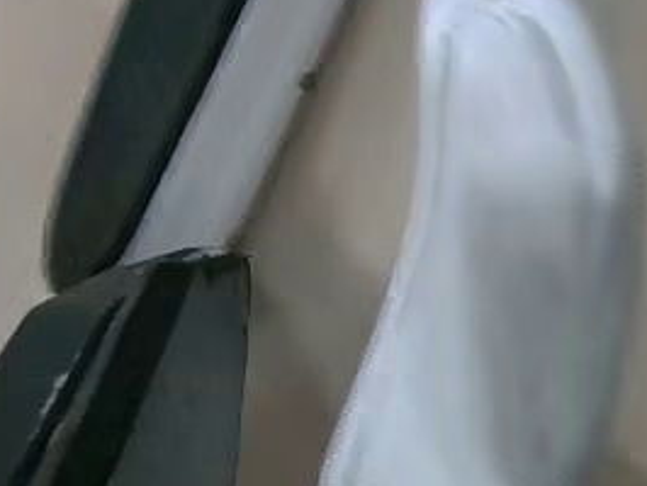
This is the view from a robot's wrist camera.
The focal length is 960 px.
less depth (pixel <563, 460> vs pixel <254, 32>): Pixel <563, 460>.
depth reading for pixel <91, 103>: 28.9 cm.
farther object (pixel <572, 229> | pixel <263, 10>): Pixel <263, 10>.
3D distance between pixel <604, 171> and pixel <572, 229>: 0.6 cm.
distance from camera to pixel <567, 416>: 8.9 cm.
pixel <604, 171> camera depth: 8.5 cm.
